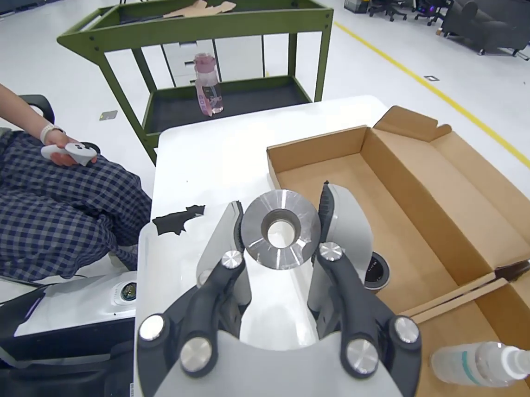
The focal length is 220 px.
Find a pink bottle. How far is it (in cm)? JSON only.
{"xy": [208, 85], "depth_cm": 82.9}
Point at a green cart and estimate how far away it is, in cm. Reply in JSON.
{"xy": [210, 27], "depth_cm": 55.8}
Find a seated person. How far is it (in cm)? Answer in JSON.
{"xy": [55, 199], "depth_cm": 54.6}
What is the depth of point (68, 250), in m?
0.49
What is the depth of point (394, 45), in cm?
262.1
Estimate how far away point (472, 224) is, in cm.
30.3
